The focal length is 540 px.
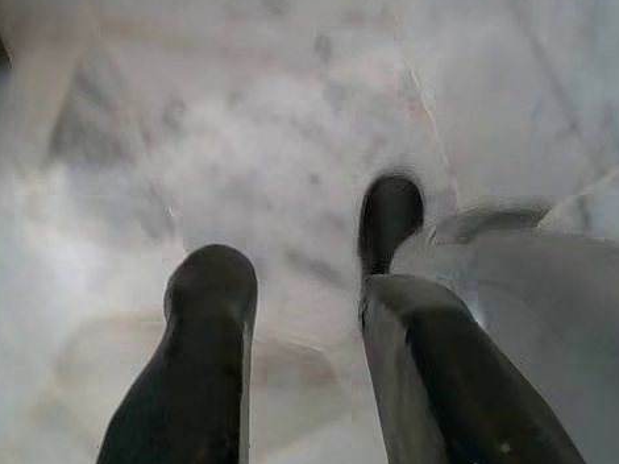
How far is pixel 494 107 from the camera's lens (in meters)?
0.605

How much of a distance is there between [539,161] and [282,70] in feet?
0.986

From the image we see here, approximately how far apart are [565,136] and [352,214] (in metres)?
0.246

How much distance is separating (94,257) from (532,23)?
0.557 m

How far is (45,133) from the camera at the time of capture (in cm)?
61.5

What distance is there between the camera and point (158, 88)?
0.606 metres

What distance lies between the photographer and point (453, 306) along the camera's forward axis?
0.078 metres

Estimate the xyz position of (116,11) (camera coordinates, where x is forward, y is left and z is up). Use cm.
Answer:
(60.3, 22.0, 25.1)

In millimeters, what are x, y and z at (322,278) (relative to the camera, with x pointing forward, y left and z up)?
(617, -13, -54)

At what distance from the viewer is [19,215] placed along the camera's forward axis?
0.621 metres

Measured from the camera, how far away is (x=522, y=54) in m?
0.601

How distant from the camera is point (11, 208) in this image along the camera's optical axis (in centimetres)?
62.2

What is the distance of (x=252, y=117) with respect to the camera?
23.84 inches

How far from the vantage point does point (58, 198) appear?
2.026ft

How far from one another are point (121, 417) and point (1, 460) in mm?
738

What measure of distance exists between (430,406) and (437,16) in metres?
0.602

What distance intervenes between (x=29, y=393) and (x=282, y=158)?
426 mm

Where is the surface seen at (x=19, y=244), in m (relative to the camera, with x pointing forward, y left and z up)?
(0.622, 0.352, -0.015)
